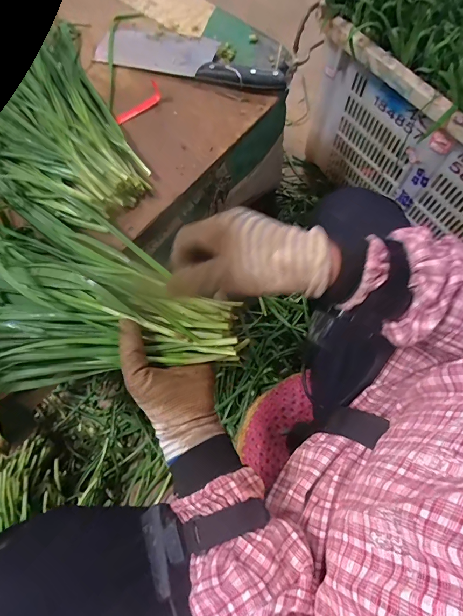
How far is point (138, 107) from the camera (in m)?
0.465
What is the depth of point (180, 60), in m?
0.478
